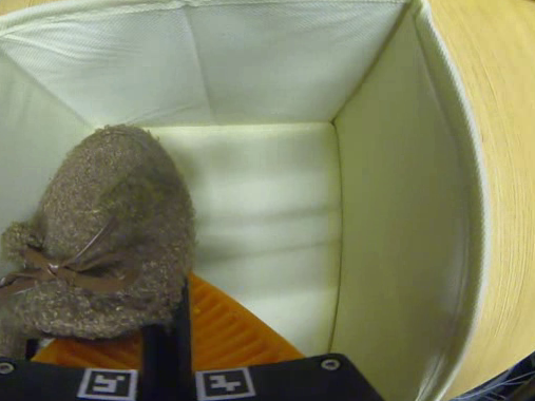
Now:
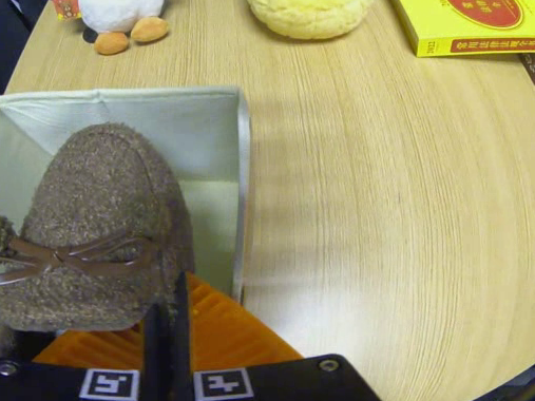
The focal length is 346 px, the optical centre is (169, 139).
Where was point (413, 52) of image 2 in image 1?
out of view
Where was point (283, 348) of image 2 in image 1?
on the gripper
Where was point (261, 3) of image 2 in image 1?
out of view
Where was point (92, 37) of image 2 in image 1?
out of view
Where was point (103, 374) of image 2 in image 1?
on the gripper
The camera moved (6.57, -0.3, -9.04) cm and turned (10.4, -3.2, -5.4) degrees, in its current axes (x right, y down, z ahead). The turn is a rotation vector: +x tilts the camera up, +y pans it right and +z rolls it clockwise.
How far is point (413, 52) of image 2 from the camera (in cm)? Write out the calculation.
Same point in image 1: out of view, so can't triangulate
Depth by eye ≈ 37.0 cm
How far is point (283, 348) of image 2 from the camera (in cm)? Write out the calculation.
Same point in image 1: it moves with the camera, so can't triangulate
Depth by eye ≈ 8.1 cm
